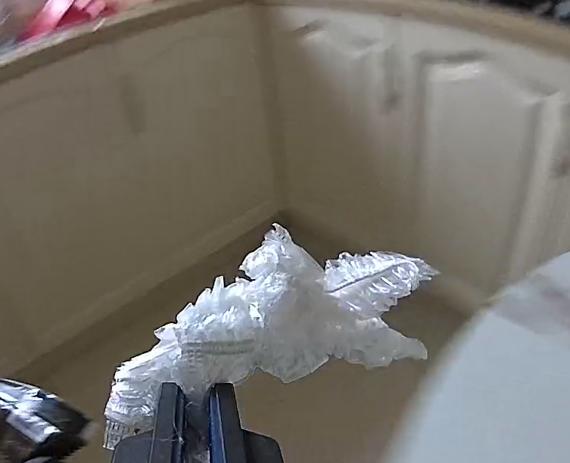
If you measured from the camera, would the surface at (492,298) or the surface at (483,402) be closer?
A: the surface at (492,298) B: the surface at (483,402)
Answer: B
Report the depth value at the surface at (88,210).
A: 38.5 inches B: 25.3 inches C: 58.6 inches
Answer: A
Can you tell me which is farther away, the surface at (300,198) or the surface at (404,49)?
A: the surface at (300,198) B: the surface at (404,49)
Answer: A
